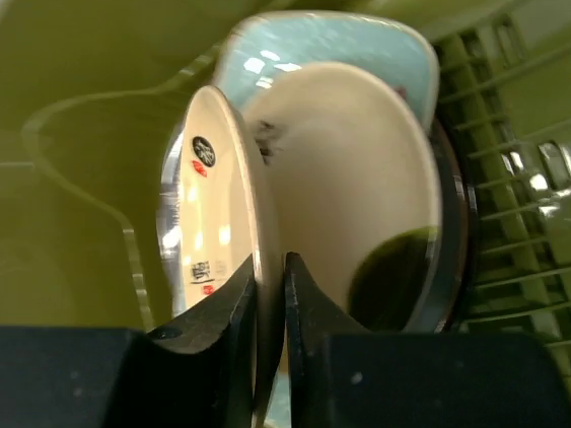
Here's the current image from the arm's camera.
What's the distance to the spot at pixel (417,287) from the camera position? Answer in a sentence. The spot at pixel (417,287) lies at roughly 15.5 cm from the camera.
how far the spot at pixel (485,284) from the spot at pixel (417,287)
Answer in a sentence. The estimated distance from the spot at pixel (417,287) to the spot at pixel (485,284) is 6.8 cm.
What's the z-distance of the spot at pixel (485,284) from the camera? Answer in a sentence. The camera sees the spot at pixel (485,284) at a depth of 20.0 cm.
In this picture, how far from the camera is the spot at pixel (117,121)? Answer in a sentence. The distance from the camera to the spot at pixel (117,121) is 28.4 cm.
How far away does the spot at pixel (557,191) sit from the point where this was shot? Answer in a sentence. Measured from the camera, the spot at pixel (557,191) is 18.0 cm away.
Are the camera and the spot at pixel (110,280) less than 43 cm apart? yes
